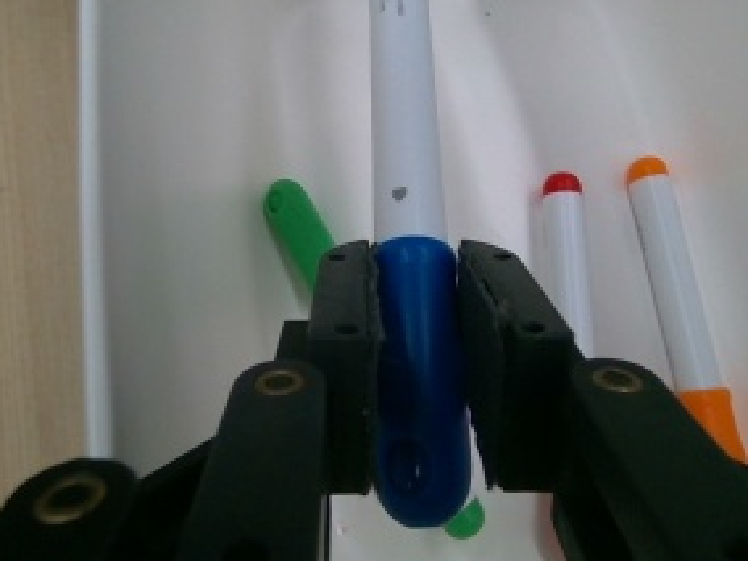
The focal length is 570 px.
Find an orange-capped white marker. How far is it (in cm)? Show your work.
Pixel: (675, 288)
Opposite edges: (658, 318), (702, 306)
Size in the image = √((702 − 658)² + (318 − 306)²) = 46 px
Actual size ≈ 1.5 cm
Depth = focal length × actual size / size in the image = 570 × 1.5 / 46 = 18.6 cm
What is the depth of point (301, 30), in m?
0.23
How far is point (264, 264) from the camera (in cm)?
20.4
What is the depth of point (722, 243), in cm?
20.9
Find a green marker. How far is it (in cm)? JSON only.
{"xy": [298, 233], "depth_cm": 20.1}
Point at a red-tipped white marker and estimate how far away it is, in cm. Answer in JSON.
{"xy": [567, 259], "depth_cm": 20.7}
